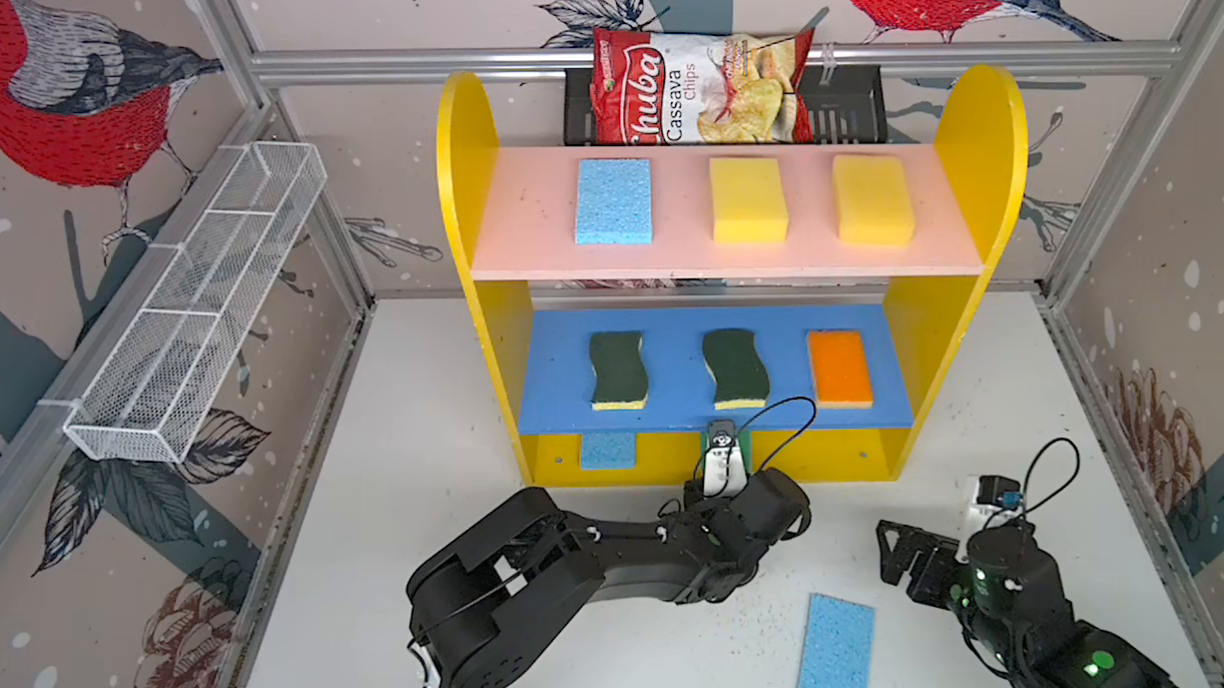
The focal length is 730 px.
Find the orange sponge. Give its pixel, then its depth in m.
(840, 363), 0.933 m
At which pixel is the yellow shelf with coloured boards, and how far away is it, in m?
(627, 304), 1.255 m
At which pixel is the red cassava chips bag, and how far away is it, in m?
(649, 88), 0.890 m
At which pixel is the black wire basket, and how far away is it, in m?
(850, 108), 0.956 m
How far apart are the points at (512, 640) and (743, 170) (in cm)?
49.1
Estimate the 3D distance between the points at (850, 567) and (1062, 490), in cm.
32.6
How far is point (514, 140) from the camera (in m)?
1.034
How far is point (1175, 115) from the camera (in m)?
0.983
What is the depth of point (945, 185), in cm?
77.3
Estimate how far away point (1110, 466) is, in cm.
103.1
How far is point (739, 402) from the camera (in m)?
0.894
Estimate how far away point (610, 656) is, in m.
0.857
